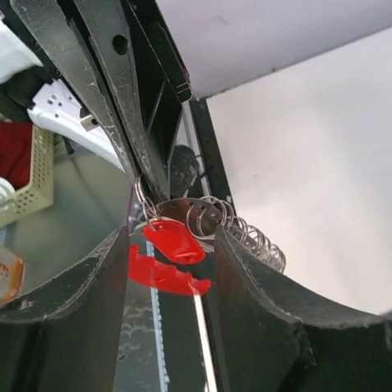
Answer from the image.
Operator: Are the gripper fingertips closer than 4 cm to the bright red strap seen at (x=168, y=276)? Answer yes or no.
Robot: no
